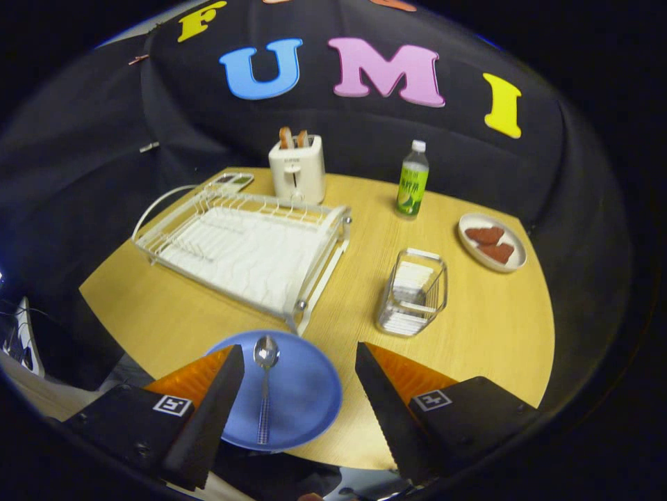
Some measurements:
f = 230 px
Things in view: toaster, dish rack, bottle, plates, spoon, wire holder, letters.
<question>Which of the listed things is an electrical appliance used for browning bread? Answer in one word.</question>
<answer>Toaster</answer>
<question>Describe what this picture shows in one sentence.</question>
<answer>A two-fingered gripper is held over a wooden table set with kitchen items, in front of a dark cloth backdrop decorated with colourful letters.</answer>
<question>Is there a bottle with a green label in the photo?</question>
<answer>Yes, a bottle with a green label is standing on the table.</answer>
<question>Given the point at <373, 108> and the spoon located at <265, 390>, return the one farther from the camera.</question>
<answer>The point at <373, 108>.</answer>
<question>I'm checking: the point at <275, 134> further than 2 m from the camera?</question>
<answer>No.</answer>
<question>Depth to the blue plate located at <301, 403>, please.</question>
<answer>The camera is 0.218 m from the blue plate located at <301, 403>.</answer>
